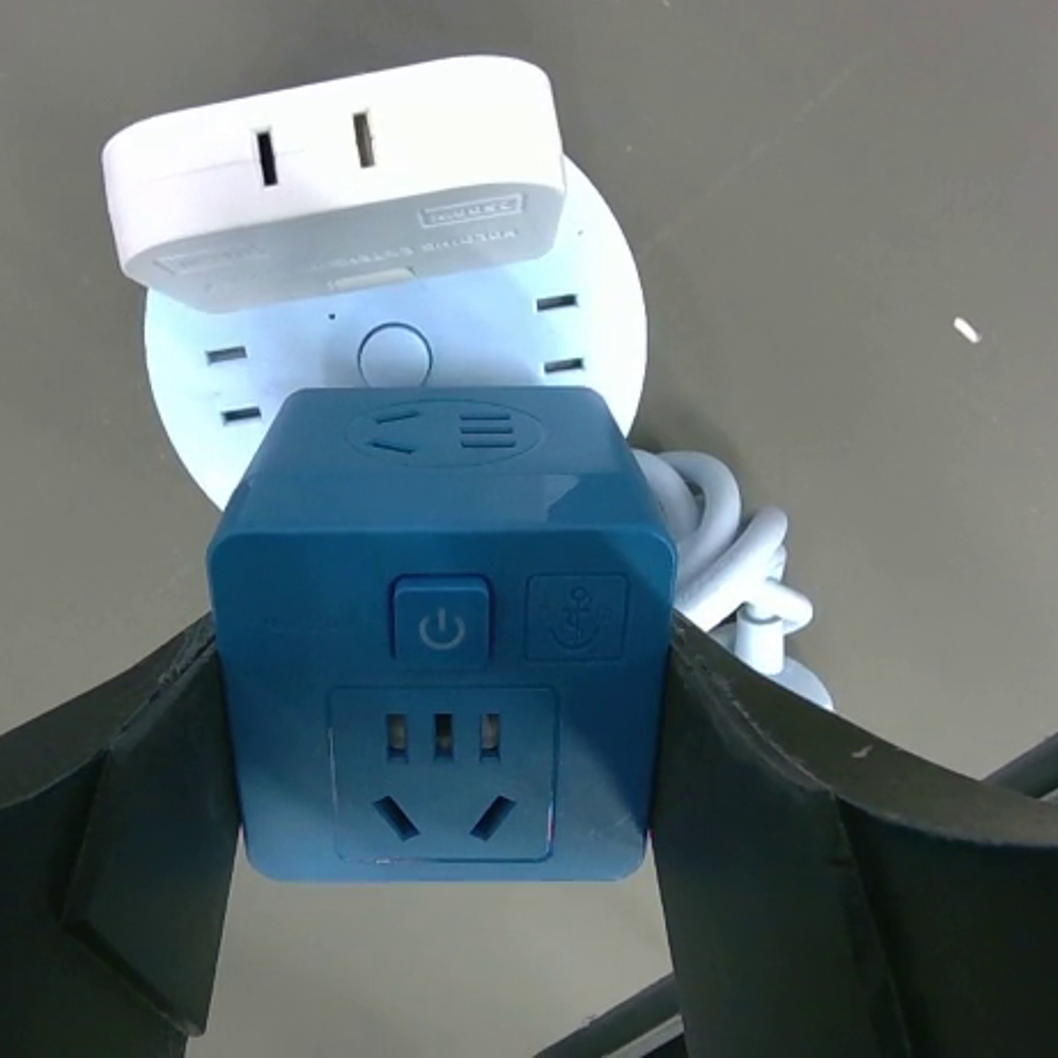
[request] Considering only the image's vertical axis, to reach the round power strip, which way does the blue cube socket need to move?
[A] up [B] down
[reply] [A]
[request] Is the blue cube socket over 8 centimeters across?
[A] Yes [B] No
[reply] [B]
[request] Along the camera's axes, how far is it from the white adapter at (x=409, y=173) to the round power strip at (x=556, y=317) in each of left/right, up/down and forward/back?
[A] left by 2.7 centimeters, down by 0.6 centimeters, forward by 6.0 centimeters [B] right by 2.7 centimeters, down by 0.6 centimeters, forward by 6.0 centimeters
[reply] [B]
